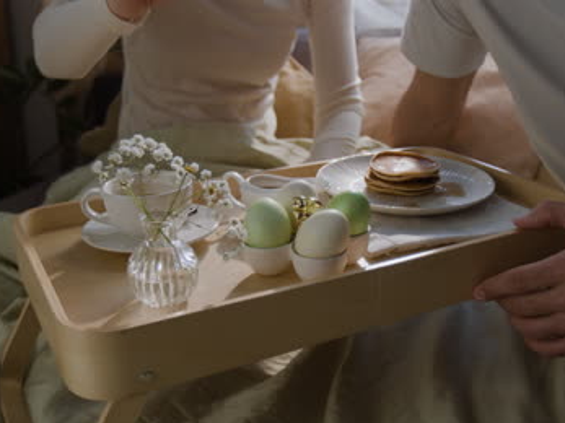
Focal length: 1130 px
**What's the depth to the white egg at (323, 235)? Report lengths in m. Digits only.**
1.020

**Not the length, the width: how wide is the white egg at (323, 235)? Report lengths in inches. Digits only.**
1.7

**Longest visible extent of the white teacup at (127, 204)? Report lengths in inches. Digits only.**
4.2

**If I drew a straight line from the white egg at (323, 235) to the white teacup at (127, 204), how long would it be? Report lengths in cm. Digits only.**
20.3

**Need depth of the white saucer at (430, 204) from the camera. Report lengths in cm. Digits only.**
119.2

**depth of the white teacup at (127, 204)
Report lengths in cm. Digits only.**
109.0

